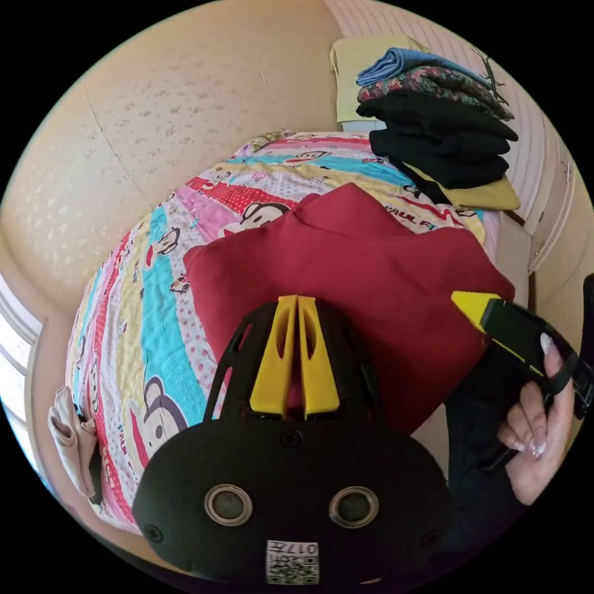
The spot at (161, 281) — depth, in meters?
0.400 m.
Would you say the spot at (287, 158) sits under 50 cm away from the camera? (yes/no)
No.
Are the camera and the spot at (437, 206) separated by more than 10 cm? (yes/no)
Yes.
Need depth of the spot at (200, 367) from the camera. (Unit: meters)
Somewhere near 0.246 m.
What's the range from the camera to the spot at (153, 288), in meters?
I'd say 0.396 m.
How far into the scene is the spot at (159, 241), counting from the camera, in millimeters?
I'd say 549 mm.
